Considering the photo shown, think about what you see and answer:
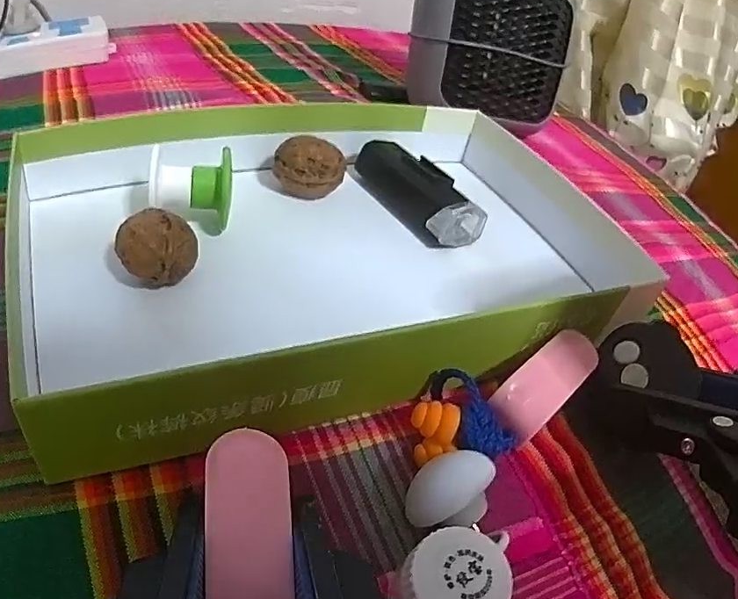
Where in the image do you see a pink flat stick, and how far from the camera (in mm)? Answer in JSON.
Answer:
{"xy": [247, 533], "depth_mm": 94}

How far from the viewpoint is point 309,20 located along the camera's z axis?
1.917 feet

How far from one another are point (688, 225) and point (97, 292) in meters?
0.408

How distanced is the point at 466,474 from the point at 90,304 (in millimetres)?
129

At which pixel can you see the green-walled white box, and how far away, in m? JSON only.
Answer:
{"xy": [159, 410], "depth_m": 0.113}

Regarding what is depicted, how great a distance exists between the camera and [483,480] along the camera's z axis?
5.03 inches

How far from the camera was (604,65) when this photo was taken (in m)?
0.726

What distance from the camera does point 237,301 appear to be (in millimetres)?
180

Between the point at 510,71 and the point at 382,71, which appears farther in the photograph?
the point at 382,71

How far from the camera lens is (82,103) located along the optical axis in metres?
0.281

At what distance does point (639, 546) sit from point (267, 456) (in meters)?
0.128

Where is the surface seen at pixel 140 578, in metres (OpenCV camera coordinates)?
(-0.037, 0.047, 0.077)

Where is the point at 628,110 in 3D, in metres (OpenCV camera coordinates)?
(0.406, -0.292, 0.725)

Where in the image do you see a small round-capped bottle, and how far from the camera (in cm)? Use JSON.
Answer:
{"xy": [458, 581], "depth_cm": 10.9}

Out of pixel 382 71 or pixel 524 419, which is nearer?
pixel 524 419

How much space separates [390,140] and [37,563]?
24.6 cm

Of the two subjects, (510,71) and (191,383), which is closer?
(191,383)

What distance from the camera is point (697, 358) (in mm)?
237

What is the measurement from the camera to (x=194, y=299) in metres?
0.176

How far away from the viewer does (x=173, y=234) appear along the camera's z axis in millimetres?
168
